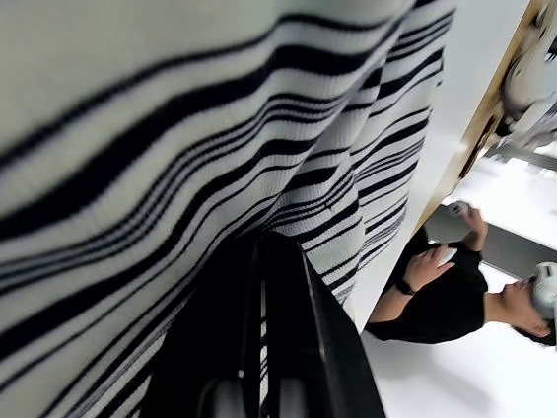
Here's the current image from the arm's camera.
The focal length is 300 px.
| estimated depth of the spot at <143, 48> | 5.2 cm |
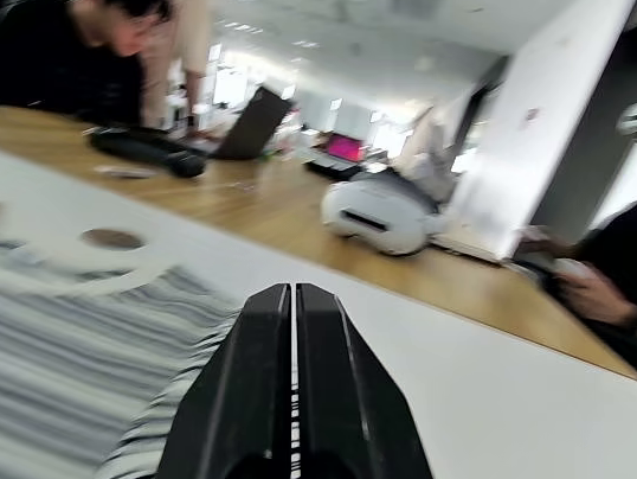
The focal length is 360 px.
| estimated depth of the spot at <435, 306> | 40.3 cm |
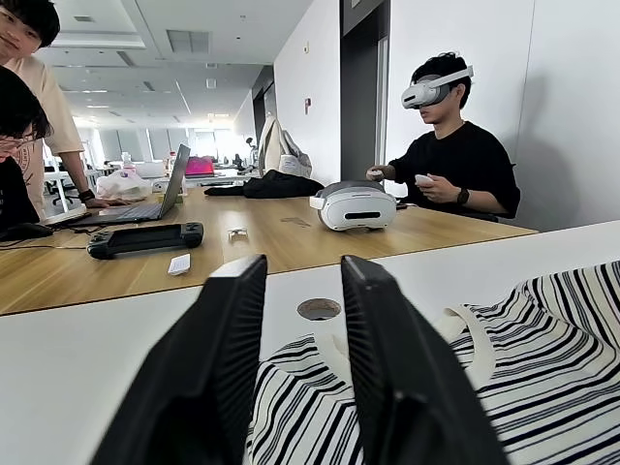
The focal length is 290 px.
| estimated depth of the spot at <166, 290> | 39.7 cm |
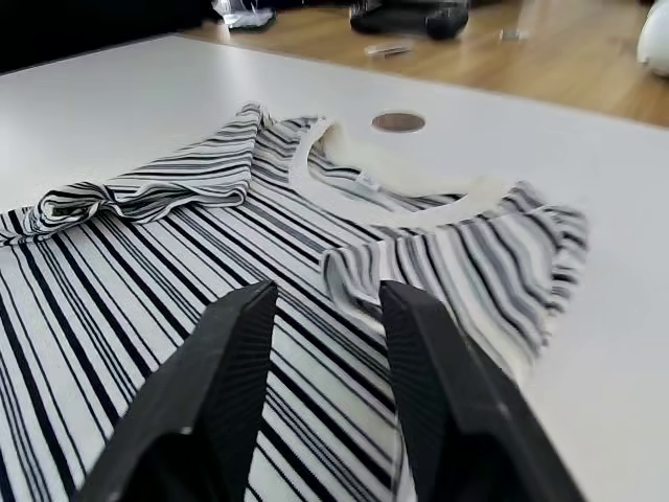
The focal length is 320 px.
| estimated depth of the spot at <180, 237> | 19.9 cm |
